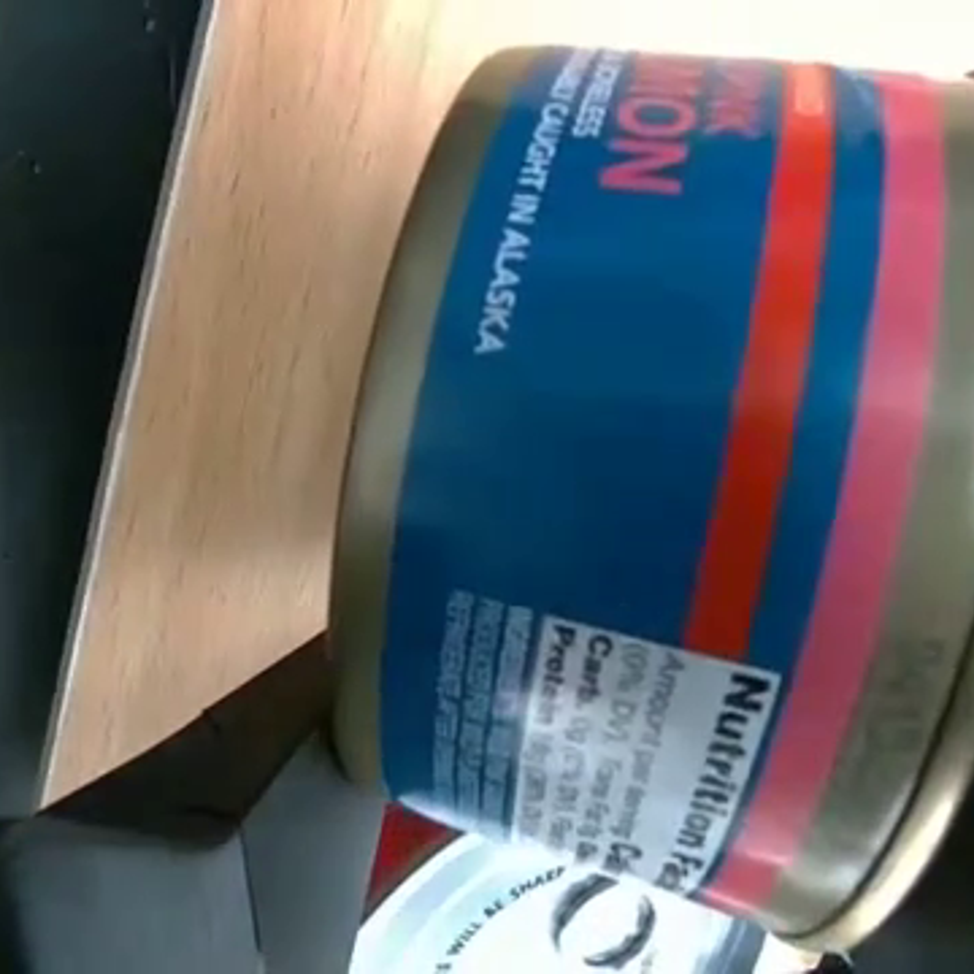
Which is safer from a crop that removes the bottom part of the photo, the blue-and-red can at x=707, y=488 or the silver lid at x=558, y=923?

the blue-and-red can

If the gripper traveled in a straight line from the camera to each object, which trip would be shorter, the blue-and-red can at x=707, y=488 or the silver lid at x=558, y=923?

the blue-and-red can

